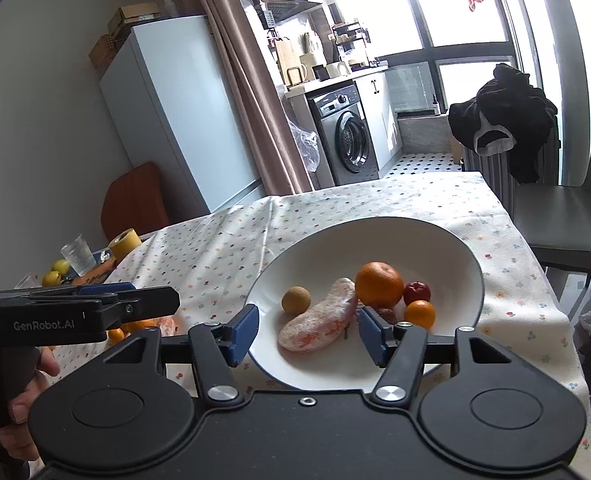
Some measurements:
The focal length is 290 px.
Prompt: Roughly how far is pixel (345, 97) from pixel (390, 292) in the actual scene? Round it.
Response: 1.8 m.

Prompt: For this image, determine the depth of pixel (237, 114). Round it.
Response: 1.2 m.

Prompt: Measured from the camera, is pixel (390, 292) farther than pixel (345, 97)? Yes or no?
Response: No.

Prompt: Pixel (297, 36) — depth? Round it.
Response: 2.1 m.

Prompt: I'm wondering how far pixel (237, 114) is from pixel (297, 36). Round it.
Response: 1.6 m.

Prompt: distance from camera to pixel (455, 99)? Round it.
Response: 2.1 m.

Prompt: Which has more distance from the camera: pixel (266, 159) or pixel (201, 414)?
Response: Pixel (266, 159).

